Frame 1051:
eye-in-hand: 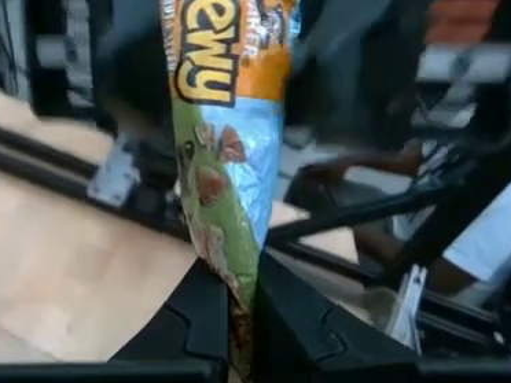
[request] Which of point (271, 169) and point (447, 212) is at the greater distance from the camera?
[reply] point (447, 212)
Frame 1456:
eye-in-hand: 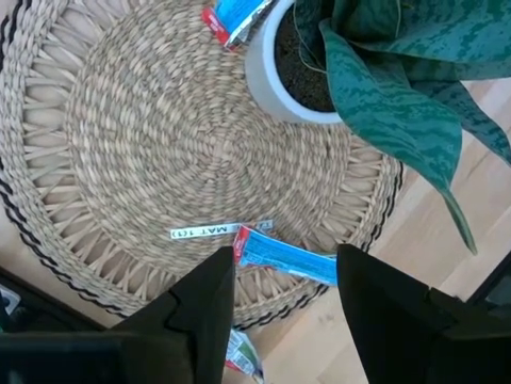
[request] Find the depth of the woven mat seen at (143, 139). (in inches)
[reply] 11.5 in
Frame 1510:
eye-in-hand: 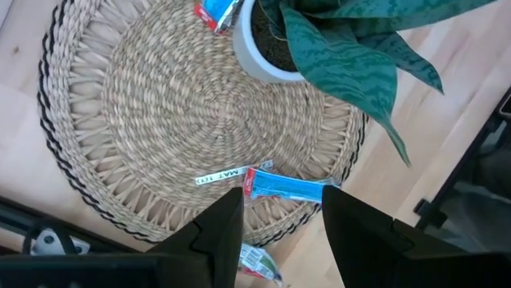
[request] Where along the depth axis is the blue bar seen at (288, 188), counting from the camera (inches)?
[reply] 12.2 in
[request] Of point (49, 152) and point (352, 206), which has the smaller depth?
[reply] point (352, 206)
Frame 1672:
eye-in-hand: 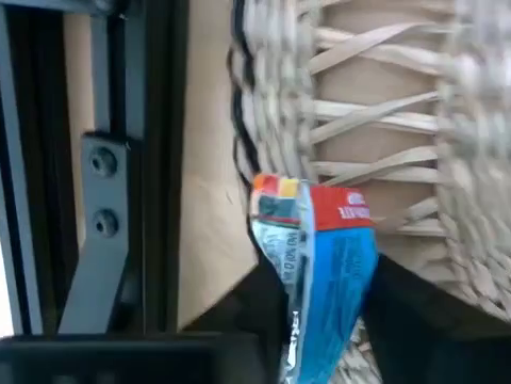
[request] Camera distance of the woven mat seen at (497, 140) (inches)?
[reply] 3.2 in
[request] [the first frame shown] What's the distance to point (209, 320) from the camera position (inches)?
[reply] 2.7 in
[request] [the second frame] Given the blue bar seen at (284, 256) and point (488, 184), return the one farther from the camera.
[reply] point (488, 184)
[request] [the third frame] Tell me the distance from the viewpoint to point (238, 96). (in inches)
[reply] 12.1 in
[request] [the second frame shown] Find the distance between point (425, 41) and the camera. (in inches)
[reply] 6.0 in
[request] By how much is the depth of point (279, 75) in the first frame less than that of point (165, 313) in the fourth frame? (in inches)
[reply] 1.9 in
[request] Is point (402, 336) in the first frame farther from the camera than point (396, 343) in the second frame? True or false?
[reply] true
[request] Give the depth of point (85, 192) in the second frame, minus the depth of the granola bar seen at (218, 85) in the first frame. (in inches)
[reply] 8.0 in
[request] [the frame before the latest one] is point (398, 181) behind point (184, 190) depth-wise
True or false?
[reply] true
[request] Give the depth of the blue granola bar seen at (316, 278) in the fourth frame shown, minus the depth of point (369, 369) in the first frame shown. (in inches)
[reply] 1.2 in
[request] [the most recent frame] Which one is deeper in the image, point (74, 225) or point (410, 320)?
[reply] point (74, 225)
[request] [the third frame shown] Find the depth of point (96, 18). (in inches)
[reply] 10.4 in
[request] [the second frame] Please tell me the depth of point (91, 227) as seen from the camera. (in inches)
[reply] 11.8 in
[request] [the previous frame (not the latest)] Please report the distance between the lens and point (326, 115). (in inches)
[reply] 13.2 in
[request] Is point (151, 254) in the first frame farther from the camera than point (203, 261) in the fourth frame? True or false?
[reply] true
